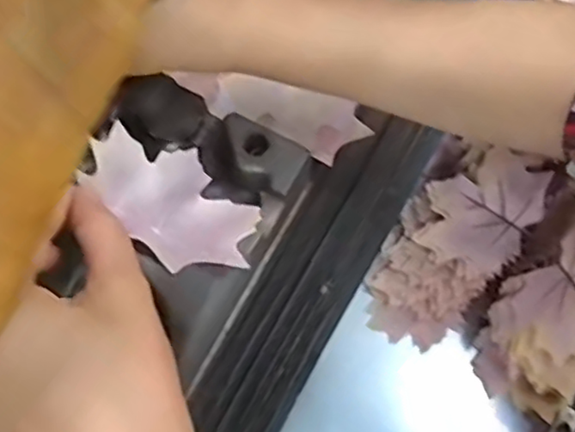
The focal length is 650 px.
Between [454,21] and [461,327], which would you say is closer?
[454,21]

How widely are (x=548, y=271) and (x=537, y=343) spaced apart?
0.049 metres

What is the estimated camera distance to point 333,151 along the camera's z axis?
0.388m

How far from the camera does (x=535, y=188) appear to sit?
1.386 ft

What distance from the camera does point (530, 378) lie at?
428 mm

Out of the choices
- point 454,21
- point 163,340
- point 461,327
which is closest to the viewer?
point 163,340

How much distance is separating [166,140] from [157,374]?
0.490 ft

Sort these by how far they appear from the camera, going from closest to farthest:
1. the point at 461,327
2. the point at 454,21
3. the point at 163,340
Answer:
the point at 163,340
the point at 454,21
the point at 461,327

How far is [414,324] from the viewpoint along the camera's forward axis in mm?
454

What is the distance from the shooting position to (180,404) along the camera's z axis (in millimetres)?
227

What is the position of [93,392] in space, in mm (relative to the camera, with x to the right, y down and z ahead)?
(-61, 56, 205)

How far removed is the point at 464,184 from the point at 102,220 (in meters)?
0.268

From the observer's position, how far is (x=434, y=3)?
0.300 m

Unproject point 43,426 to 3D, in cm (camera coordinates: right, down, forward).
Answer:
(-7.7, 6.6, 20.5)

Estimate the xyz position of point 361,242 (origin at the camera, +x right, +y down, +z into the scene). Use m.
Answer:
(0.049, 0.017, 0.436)

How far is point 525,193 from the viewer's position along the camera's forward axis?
0.424 metres

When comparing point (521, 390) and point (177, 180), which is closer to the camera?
point (177, 180)

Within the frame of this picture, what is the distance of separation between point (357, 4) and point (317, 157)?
11.6 cm

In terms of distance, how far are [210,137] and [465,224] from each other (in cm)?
18.8

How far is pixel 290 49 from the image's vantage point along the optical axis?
0.283 metres

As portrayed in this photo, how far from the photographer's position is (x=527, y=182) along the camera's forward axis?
0.425 metres

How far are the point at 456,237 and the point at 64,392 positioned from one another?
0.295m

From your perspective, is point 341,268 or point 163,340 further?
point 341,268
